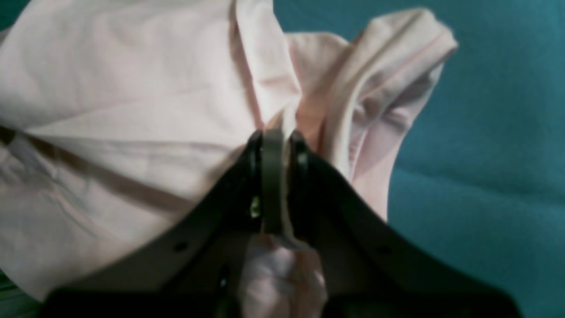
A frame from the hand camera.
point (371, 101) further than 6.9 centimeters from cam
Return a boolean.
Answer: true
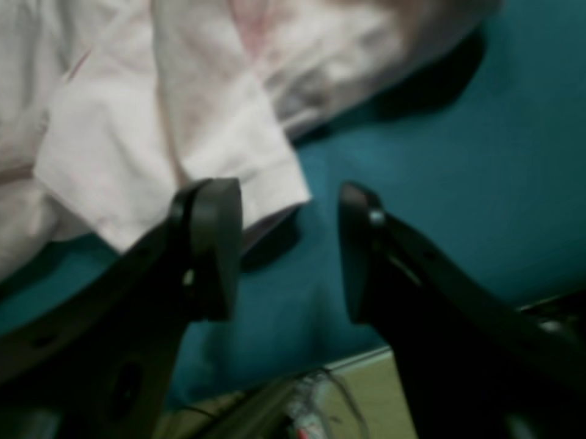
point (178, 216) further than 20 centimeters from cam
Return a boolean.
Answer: false
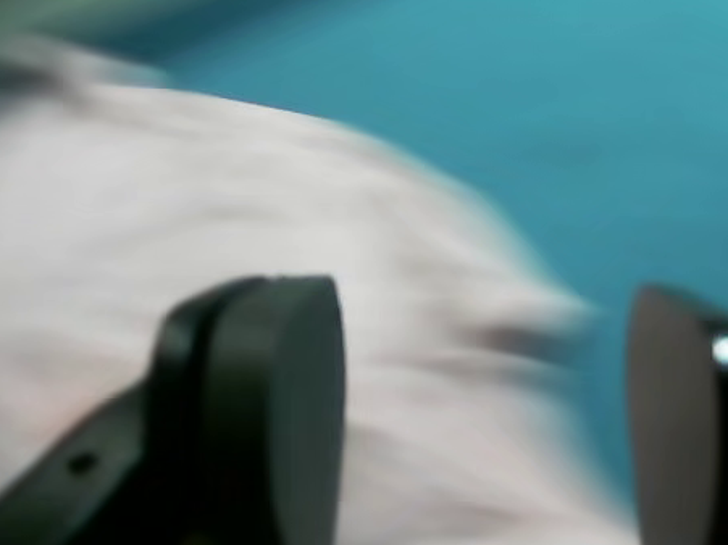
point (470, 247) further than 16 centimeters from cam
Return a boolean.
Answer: true
